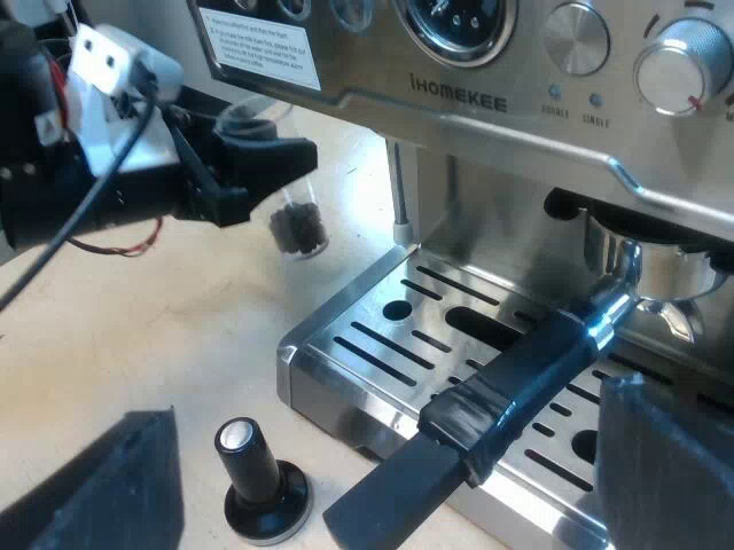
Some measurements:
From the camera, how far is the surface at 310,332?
The depth is 44.2 cm.
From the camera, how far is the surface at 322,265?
The depth is 58.1 cm.
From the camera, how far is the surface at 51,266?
The depth is 64.0 cm.
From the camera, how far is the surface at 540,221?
The depth is 39.2 cm.
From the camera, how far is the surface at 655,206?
The depth is 19.9 cm.
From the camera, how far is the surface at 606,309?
The depth is 27.1 cm.
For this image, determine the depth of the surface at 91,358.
It's 53.7 cm away.
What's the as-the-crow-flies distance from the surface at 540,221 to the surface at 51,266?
About 46.0 cm apart.
